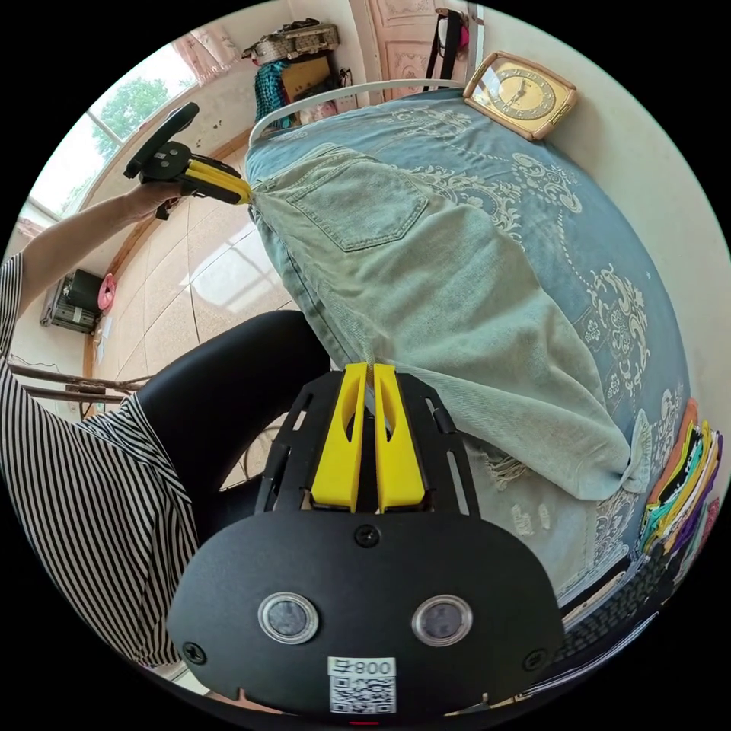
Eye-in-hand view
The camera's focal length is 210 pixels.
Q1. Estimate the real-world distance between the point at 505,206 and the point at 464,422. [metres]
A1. Approx. 0.390 m.

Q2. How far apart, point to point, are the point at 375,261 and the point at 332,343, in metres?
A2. Approx. 0.127 m.

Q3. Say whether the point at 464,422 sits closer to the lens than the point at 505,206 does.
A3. Yes.

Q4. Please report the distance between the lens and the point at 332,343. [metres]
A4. Approx. 0.285 m.

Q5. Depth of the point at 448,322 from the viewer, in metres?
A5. Approx. 0.248 m.

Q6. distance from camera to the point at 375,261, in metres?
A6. Approx. 0.271 m.

